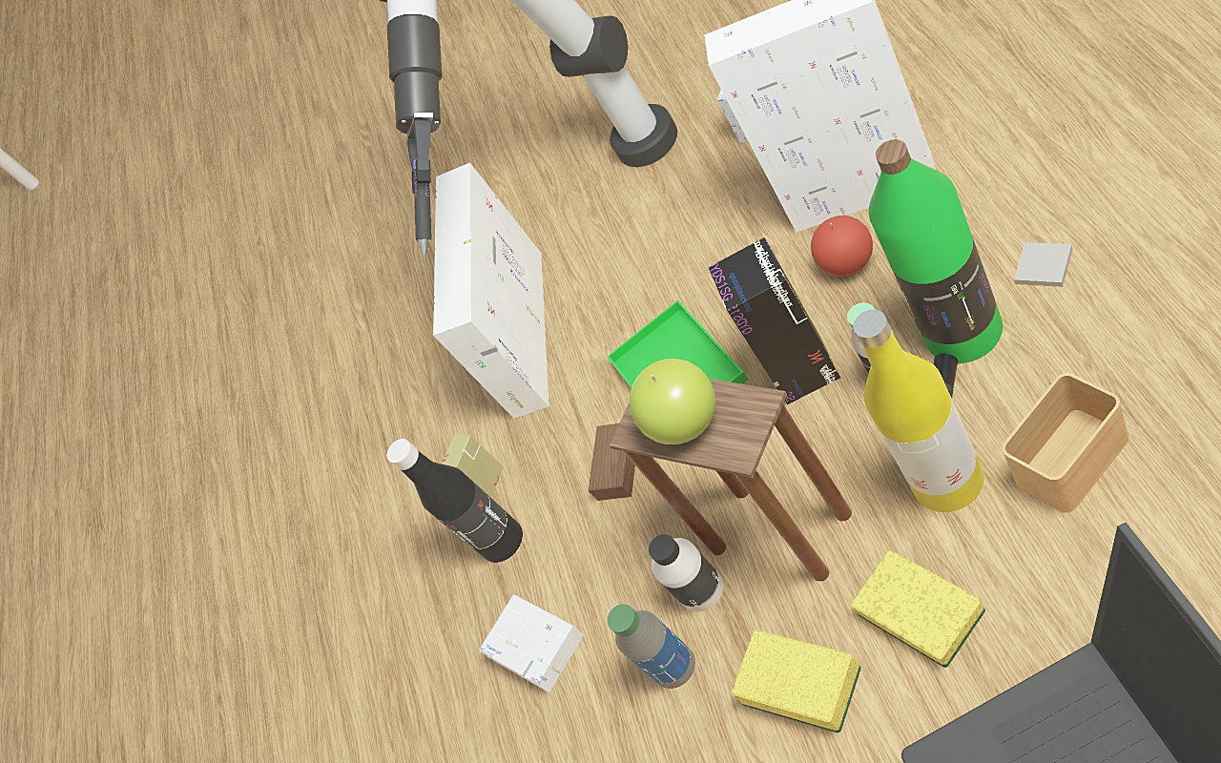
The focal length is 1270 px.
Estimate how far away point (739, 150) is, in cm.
175.0
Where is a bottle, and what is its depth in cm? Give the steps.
Location: (651, 646)
Opposite edges: (633, 662), (666, 627)
Size in the image = √((666 - 633)² + (662 - 627)²) = 48 px
Real size ≈ 4.8 cm
Depth = focal length · real size / size in the image = 1270 · 4.8 / 48 = 127.0 cm
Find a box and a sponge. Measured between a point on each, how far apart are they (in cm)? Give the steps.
Box: pixel (774, 320), depth ≈ 137.4 cm
Sponge: pixel (918, 608), depth ≈ 126.0 cm
Difference in the image plane ≈ 31.7 cm
Depth difference = 137.4 - 126.0 = 11.4 cm
Straight-line distance = √(difference in the image plane² + depth difference²) = √(31.7² + 11.4²) = 33.7 cm
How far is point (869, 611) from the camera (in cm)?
128.0
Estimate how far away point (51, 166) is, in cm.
259.6
